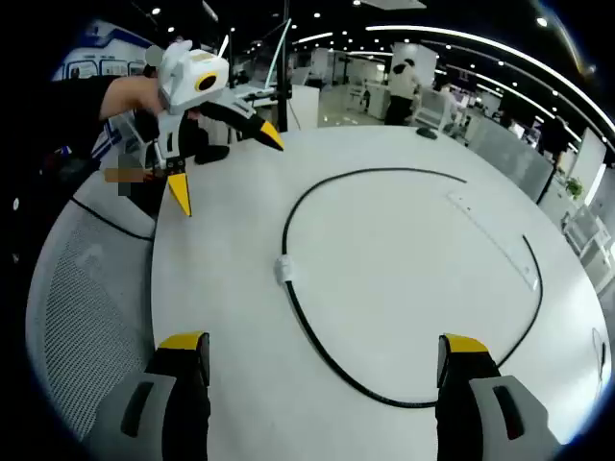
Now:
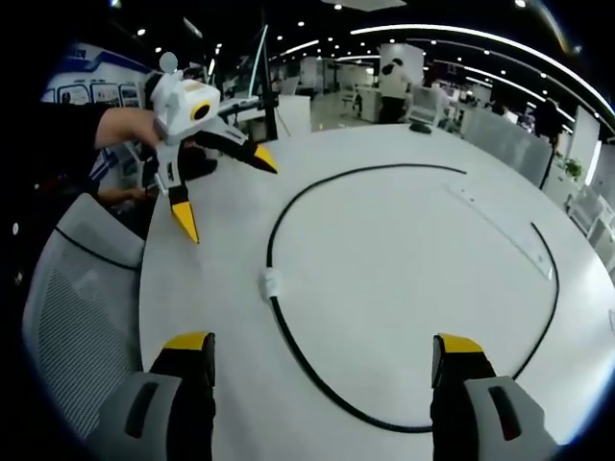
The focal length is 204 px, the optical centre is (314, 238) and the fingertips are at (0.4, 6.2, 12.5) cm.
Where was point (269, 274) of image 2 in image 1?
[284, 260]
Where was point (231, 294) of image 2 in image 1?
[247, 278]
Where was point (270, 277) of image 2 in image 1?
[285, 263]
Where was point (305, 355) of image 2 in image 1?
[316, 336]
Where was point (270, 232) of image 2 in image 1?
[284, 222]
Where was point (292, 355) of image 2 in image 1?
[305, 335]
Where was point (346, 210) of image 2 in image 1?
[356, 205]
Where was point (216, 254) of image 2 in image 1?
[229, 240]
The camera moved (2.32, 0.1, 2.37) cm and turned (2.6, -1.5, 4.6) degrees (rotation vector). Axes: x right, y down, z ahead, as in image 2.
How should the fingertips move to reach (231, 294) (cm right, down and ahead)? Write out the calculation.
Same point in image 1: (247, 278)
Lens distortion: too large to triangulate
Estimated depth ≈ 20.8 cm
Right of the camera ≈ -9.3 cm
Down from the camera ≈ 6.3 cm
Offset = (right, down, depth) - fingertips = (-9.3, 6.3, 20.8) - (0.4, 6.2, 12.5) = (-9.7, 0.1, 8.3) cm
If I closed now, would that point be between the fingertips? no
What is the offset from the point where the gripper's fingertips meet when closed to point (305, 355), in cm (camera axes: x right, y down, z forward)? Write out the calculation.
Same point in image 1: (316, 336)
Lens distortion: too large to triangulate
Estimated depth ≈ 16.0 cm
Right of the camera ≈ -0.9 cm
Down from the camera ≈ 10.5 cm
Offset = (right, down, depth) - fingertips = (-0.9, 10.5, 16.0) - (0.4, 6.2, 12.5) = (-1.3, 4.3, 3.5) cm
If I closed now, would that point be between the fingertips? no
